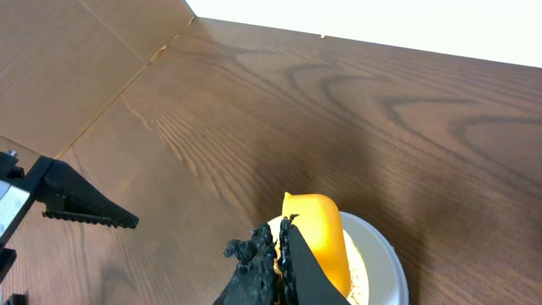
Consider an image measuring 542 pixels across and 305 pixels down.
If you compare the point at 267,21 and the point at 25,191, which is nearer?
the point at 25,191

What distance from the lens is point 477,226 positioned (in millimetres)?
260

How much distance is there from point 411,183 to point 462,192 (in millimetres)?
49

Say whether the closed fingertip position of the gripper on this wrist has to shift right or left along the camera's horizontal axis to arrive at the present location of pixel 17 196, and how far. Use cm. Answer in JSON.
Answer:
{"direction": "left", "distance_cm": 17.0}

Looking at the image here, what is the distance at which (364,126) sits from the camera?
37.5 centimetres

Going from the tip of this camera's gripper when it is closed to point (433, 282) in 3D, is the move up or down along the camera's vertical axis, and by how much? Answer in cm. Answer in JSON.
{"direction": "down", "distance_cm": 8.8}

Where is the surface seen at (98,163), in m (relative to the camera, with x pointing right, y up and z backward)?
(-0.410, -0.029, -0.659)

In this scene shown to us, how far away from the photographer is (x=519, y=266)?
0.233m

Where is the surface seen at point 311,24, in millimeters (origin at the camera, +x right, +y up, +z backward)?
(82, 242, -523)

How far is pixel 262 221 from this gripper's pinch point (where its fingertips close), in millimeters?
284

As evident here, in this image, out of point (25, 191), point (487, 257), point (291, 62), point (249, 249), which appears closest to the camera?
point (249, 249)

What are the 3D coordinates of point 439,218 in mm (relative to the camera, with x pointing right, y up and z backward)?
(175, -69, -278)

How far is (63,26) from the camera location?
67.9cm

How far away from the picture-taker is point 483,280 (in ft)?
0.782

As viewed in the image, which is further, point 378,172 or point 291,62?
point 291,62

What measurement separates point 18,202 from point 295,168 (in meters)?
0.294

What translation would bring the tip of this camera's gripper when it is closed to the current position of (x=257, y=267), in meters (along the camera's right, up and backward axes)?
(-0.003, 0.004, 0.022)

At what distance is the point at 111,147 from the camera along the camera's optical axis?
0.671 meters

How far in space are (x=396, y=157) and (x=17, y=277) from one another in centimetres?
76.0

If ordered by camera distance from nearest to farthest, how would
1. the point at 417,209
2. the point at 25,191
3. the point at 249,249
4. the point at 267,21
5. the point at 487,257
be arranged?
1. the point at 249,249
2. the point at 25,191
3. the point at 487,257
4. the point at 417,209
5. the point at 267,21

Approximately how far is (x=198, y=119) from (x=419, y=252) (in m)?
0.448

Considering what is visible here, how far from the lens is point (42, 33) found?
659 mm

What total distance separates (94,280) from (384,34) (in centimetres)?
62.0

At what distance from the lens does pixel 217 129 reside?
0.520m

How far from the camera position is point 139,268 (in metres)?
0.428

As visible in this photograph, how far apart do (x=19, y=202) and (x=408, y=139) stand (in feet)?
1.236

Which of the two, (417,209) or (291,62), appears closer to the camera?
(417,209)
